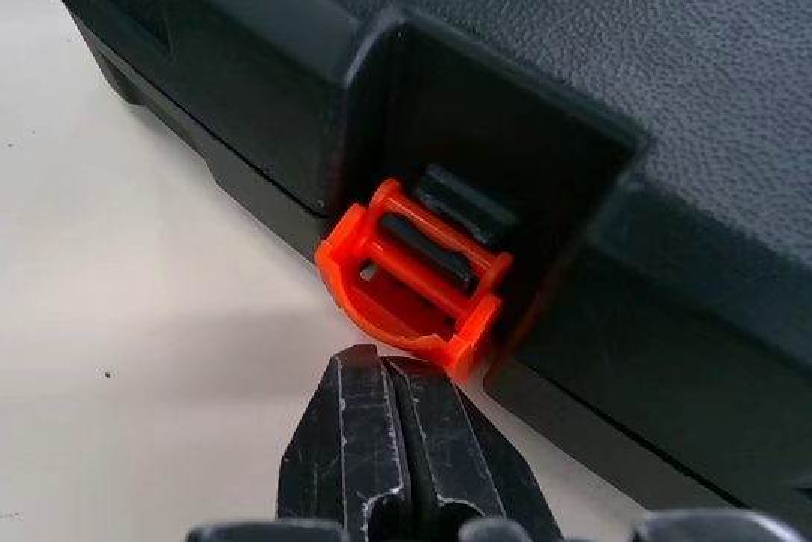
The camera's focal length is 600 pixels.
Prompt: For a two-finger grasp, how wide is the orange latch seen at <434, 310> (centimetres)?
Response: 2.8 cm

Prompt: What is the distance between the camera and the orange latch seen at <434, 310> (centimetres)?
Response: 9.5 cm

